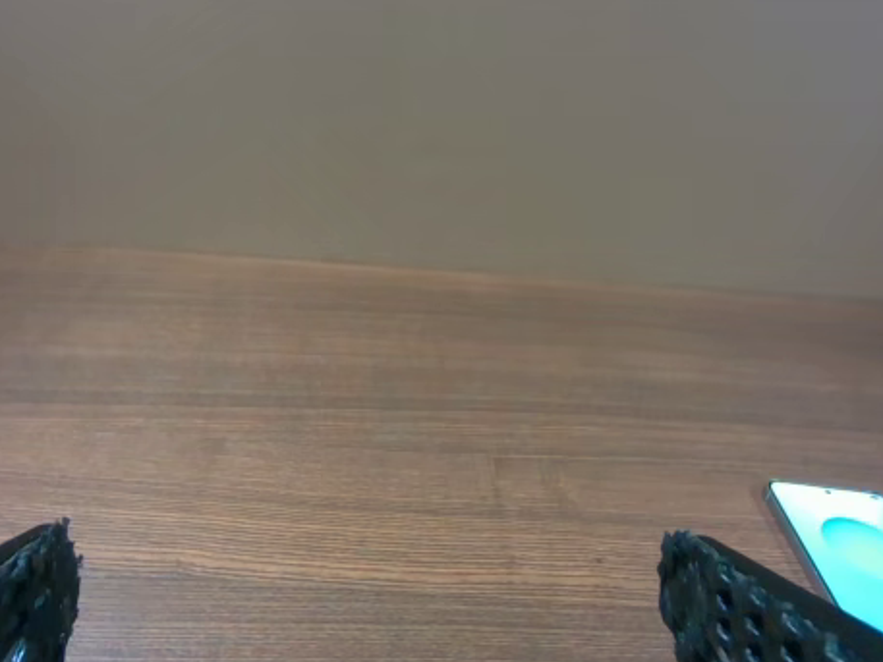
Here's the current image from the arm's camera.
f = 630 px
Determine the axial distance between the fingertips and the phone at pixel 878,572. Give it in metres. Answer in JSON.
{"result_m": 0.16}
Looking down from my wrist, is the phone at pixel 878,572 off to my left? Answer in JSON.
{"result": false}
